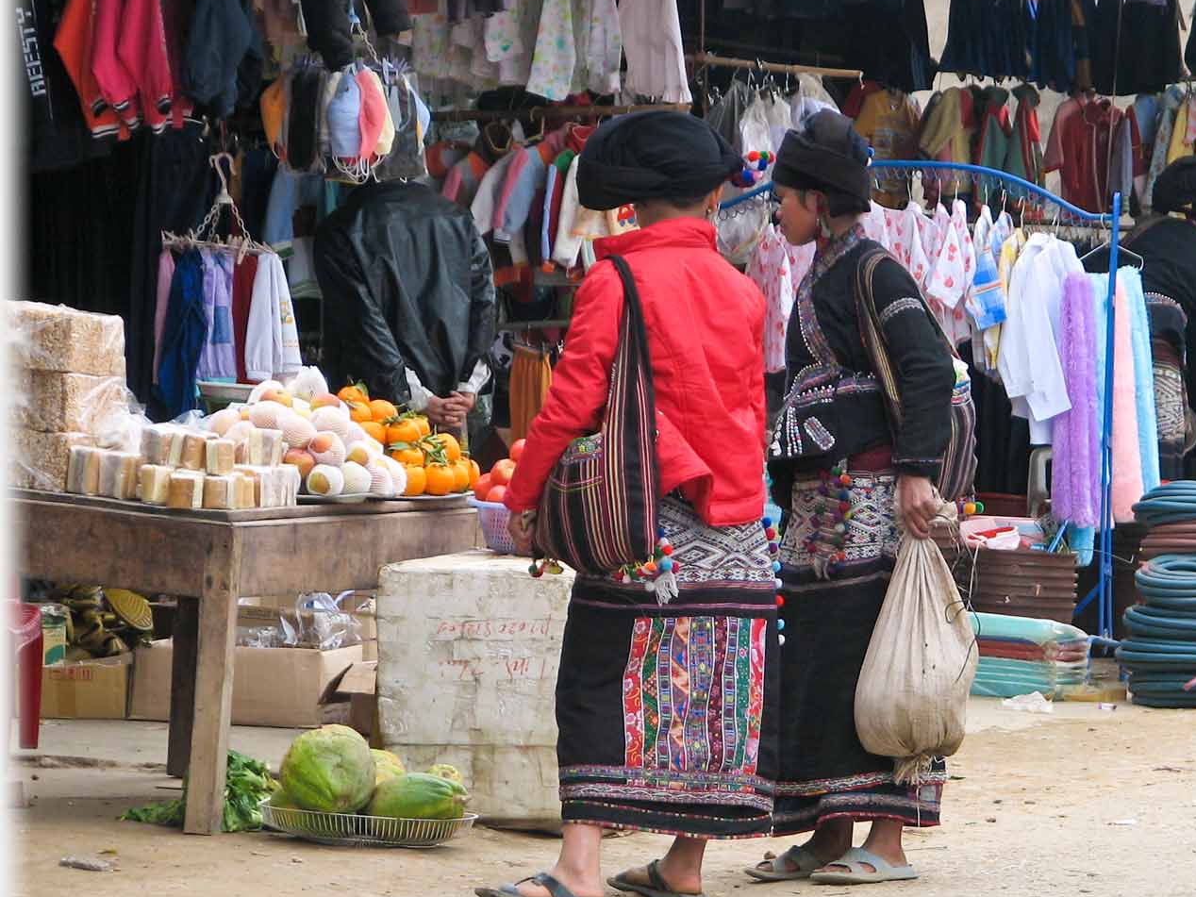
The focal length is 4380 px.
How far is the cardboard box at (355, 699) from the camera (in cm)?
1465.6
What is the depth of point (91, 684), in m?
15.719
